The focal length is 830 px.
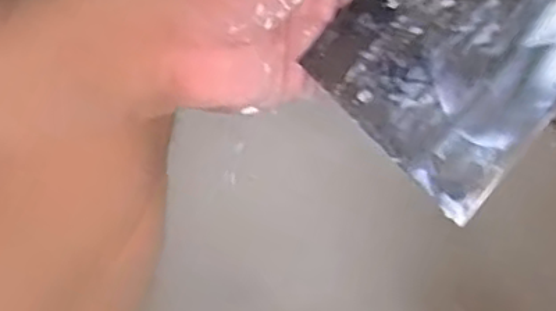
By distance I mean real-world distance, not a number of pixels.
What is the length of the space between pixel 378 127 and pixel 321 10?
65mm

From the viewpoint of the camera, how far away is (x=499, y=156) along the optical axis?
0.977 feet

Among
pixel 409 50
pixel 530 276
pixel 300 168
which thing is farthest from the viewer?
pixel 300 168

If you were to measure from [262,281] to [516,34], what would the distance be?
501 mm

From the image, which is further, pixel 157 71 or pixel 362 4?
pixel 362 4

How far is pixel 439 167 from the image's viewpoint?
30.2 centimetres

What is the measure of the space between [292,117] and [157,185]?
1.341 feet

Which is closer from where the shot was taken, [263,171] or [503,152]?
[503,152]

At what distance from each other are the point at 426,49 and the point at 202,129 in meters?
0.526

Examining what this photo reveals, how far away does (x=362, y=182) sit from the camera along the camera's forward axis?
82.1 cm

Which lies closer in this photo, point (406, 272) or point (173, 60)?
point (173, 60)

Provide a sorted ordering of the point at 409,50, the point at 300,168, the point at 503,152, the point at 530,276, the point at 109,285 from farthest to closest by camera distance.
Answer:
1. the point at 300,168
2. the point at 530,276
3. the point at 109,285
4. the point at 409,50
5. the point at 503,152

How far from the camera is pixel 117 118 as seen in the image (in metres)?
0.325

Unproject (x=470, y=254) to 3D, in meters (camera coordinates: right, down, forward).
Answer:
(0.179, 0.093, 0.775)

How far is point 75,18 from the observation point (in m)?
0.311

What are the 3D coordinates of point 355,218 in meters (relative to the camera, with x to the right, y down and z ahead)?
(0.075, 0.061, 0.807)

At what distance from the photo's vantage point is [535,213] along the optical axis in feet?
2.576

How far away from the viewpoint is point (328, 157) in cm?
83.0

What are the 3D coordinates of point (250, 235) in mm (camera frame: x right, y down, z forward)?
(-26, 77, 800)

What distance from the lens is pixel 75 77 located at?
12.37 inches

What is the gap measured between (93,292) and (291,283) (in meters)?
0.361

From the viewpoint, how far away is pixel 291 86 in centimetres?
35.2

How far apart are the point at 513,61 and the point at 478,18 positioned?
0.083 ft
